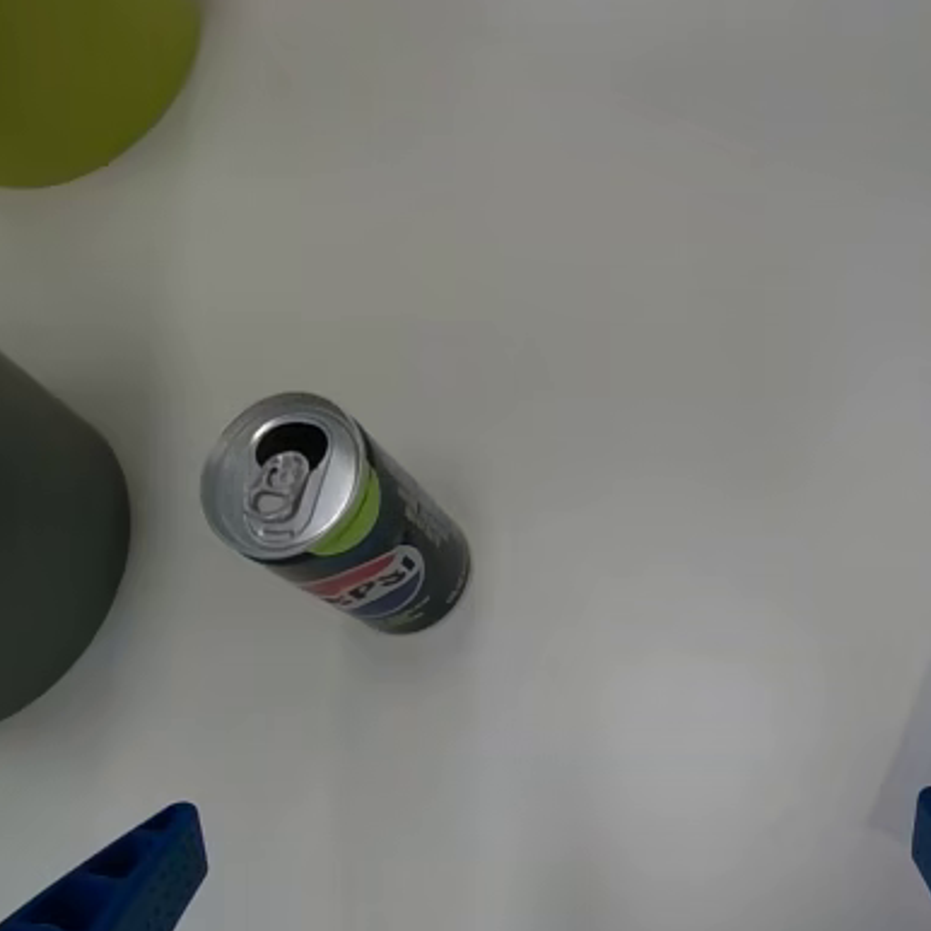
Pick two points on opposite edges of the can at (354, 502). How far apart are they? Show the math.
True size: about 4.8 cm
Endpoints: (282, 574), (395, 462)
Size in the image = sqrt((395 - 282)^2 + (574 - 462)^2) = 159 px
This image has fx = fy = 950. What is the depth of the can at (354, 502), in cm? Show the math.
Depth = focal length * true size / size in the image = 950 * 4.8 / 159 = 28.7 cm
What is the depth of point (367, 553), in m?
0.290
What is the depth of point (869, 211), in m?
0.378
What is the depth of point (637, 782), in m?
0.332
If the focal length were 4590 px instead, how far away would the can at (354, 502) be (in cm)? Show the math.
Depth = focal length * true size / size in the image = 4590 * 4.8 / 159 = 138.6 cm
